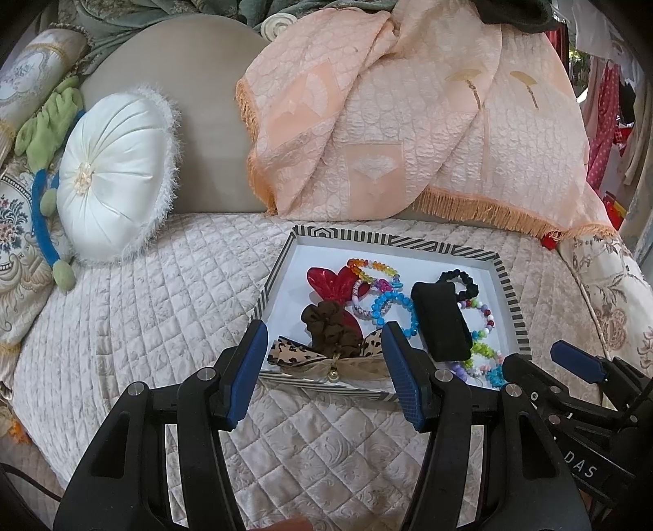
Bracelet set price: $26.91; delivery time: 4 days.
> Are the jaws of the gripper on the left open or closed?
The jaws of the left gripper are open.
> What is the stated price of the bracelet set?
$26.91
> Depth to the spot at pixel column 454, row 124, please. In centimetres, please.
~31.5 cm
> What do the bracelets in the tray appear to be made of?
They appear to be made of colourful beads.
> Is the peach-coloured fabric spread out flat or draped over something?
It is draped over the back of the seat.
